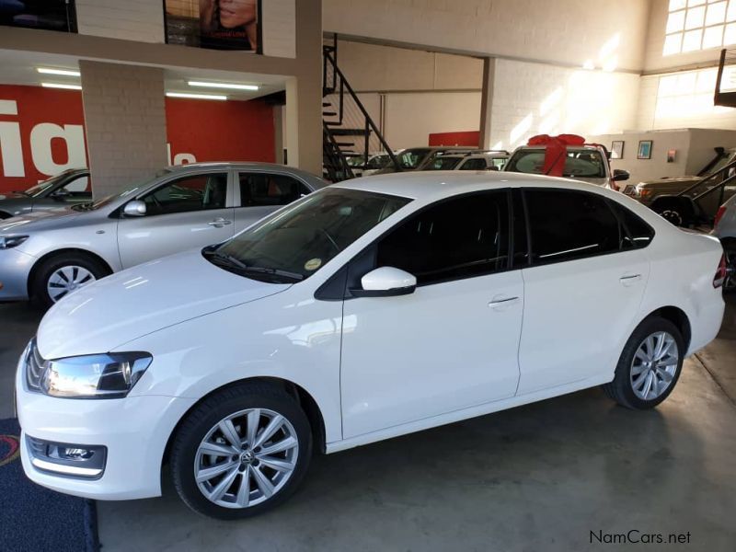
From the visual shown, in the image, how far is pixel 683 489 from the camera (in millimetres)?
3037

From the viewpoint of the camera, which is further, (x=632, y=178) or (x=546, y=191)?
(x=632, y=178)

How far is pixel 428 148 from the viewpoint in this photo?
14719 mm

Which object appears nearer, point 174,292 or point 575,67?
point 174,292

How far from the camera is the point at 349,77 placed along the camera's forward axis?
864 inches

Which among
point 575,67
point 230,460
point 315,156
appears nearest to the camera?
point 230,460

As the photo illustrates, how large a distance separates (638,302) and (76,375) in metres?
3.19

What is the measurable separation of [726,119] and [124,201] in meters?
19.8

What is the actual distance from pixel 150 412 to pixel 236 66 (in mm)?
7778

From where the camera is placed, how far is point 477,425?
3680 millimetres

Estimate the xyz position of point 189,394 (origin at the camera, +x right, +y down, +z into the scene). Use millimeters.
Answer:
(-761, 505, 2395)

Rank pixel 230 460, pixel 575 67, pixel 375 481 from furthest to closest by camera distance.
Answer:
pixel 575 67, pixel 375 481, pixel 230 460

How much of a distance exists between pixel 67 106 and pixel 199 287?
42.1 feet

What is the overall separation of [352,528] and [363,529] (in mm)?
53

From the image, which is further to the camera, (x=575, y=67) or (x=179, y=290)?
(x=575, y=67)

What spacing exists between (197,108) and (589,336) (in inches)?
509

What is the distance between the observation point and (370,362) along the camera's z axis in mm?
2756

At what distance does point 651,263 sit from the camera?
141 inches

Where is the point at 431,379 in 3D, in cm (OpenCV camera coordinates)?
(34, 54, 294)

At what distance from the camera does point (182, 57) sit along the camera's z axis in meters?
8.58

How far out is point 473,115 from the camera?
75.6ft

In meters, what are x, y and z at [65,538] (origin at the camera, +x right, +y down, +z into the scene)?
(-1.37, 1.19, 2.54)

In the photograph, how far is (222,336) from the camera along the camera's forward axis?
2473 millimetres
